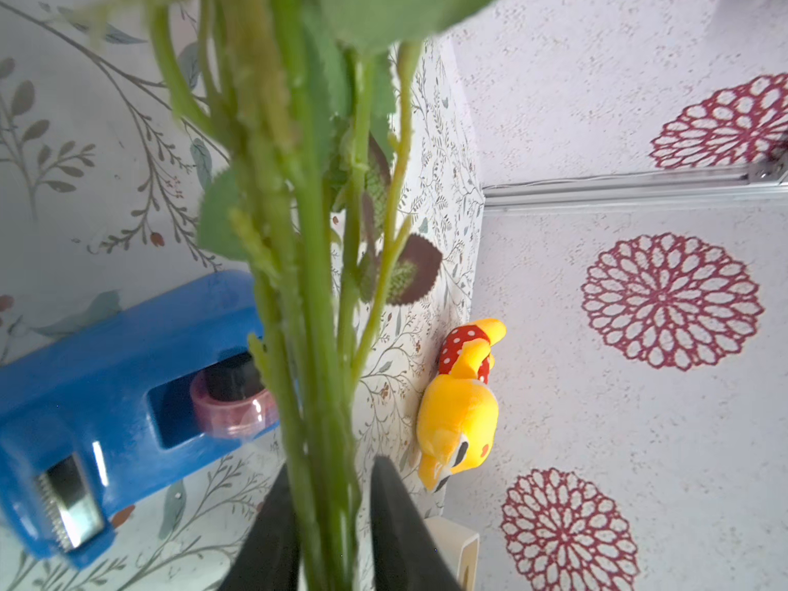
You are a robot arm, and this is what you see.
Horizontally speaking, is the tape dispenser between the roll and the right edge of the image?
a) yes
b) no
b
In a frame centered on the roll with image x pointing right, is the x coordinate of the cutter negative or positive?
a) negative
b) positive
a
